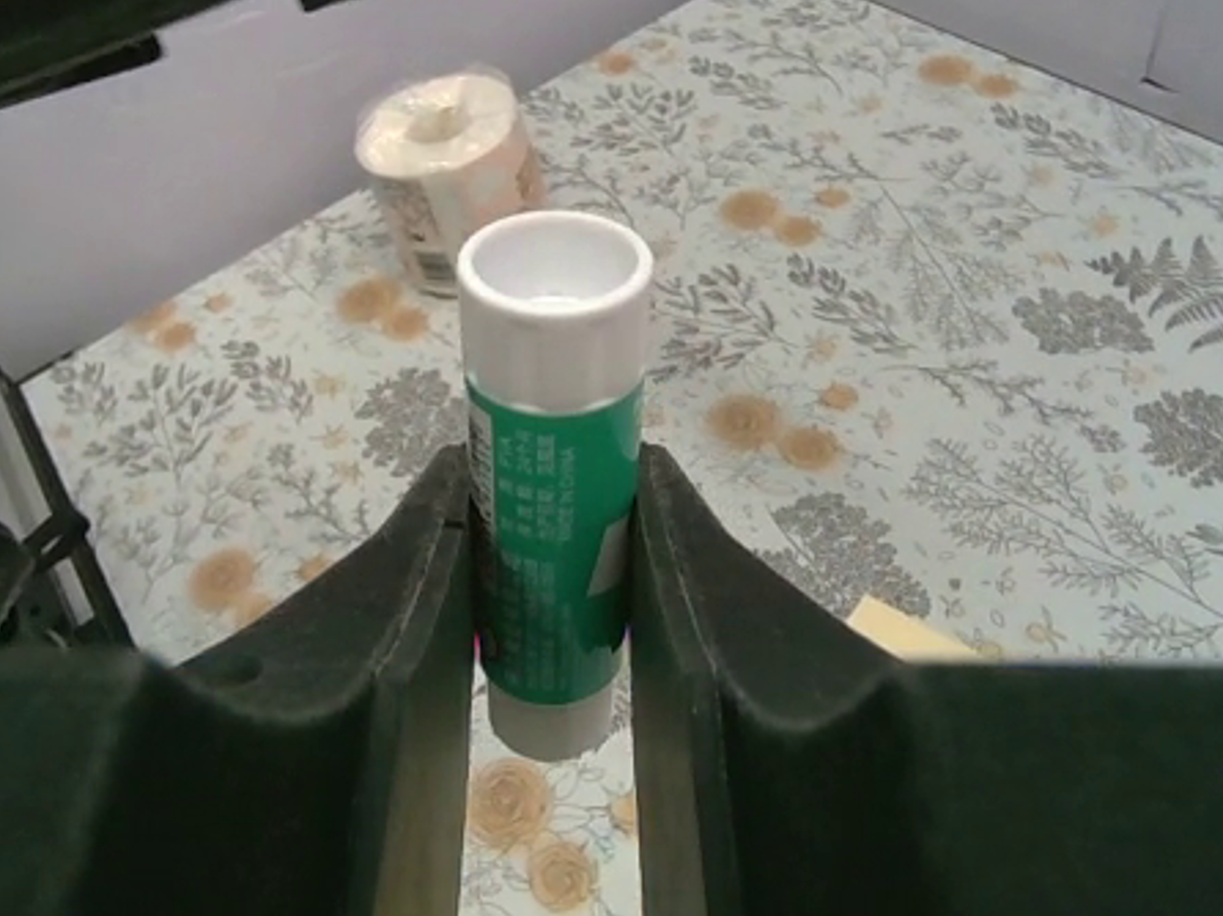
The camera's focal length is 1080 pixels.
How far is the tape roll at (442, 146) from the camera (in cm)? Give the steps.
Physical size ≈ 9.9 cm
Opposite edges: (383, 210), (529, 148)
Size in pixels = sqrt((529 - 383)^2 + (210 - 148)^2) = 159 px
Distance from the camera = focal length * physical size / size in pixels = 1080 * 9.9 / 159 = 67.2 cm
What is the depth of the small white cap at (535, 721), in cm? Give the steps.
Physical size ≈ 1.5 cm
Opposite edges: (492, 723), (610, 720)
Size in pixels = sqrt((610 - 492)^2 + (723 - 720)^2) = 118 px
Distance from the camera = focal length * physical size / size in pixels = 1080 * 1.5 / 118 = 13.7 cm
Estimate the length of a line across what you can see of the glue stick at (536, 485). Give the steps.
Physical size ≈ 1.8 cm
Opposite edges: (473, 485), (634, 485)
Size in pixels = 634 - 473 = 161 px
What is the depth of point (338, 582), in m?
0.096
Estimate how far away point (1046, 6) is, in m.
0.765
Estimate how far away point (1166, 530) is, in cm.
50.9
